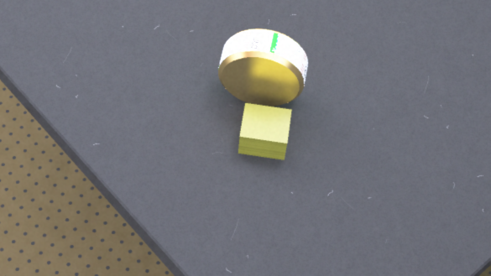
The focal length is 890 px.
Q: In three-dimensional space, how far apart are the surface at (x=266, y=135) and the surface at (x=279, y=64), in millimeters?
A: 69 millimetres
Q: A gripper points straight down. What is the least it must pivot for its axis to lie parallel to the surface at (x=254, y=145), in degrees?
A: 0 deg
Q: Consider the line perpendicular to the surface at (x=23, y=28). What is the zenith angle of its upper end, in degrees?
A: 0 deg
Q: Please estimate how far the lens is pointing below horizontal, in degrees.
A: 57 deg
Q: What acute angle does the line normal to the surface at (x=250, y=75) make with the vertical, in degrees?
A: 90 deg
